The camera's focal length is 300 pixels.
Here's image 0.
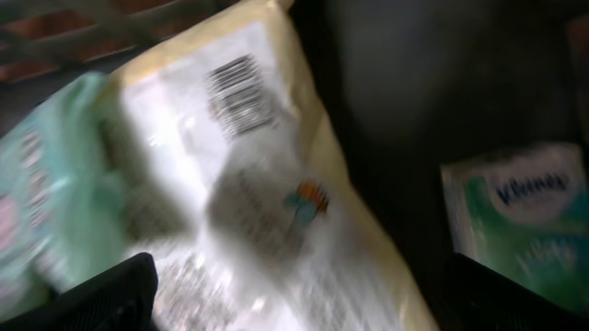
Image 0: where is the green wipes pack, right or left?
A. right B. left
A
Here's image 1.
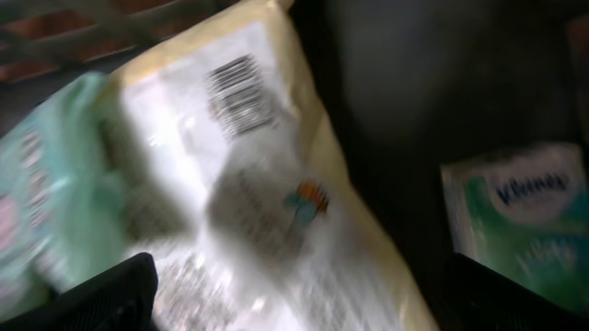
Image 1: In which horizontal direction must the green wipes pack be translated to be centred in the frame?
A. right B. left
B
